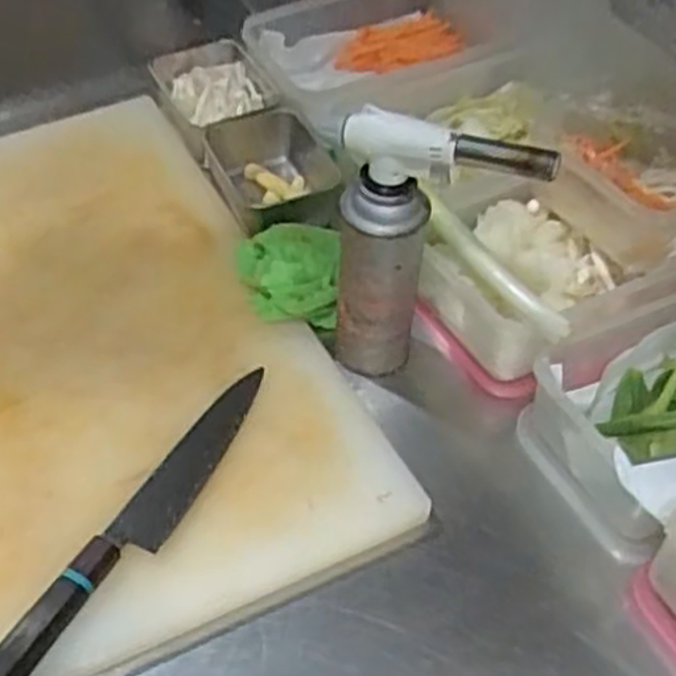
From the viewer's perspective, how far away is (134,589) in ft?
1.897

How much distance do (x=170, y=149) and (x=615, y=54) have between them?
17.06 inches

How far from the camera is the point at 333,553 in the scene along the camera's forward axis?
0.617 metres

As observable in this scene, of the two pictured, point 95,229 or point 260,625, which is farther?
point 95,229

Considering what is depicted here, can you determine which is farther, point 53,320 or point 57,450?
point 53,320

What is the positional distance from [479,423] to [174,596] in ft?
0.984

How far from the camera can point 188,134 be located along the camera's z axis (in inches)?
35.68

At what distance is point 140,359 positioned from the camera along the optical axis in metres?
0.722

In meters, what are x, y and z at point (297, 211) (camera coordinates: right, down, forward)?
(-0.037, -0.112, 0.804)

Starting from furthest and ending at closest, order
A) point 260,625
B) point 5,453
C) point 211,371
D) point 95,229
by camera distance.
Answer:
point 95,229 → point 211,371 → point 5,453 → point 260,625

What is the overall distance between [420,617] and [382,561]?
0.163 ft

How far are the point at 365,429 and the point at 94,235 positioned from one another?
323 millimetres

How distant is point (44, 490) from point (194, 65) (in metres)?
0.530

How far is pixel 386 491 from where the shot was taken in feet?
2.111

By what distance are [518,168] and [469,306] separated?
0.555 ft

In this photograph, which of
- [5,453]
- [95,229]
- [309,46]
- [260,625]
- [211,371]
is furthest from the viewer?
[309,46]

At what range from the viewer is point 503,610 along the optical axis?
2.016 ft

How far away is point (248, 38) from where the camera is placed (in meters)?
0.924

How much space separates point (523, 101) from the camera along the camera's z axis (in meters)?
0.910

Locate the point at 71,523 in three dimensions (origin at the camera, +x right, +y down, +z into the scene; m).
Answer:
(-0.193, 0.134, 0.600)

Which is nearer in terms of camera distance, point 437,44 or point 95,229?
point 95,229

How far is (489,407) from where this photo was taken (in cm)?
73.4

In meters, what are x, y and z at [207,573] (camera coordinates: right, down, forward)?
(-0.094, 0.170, 0.596)
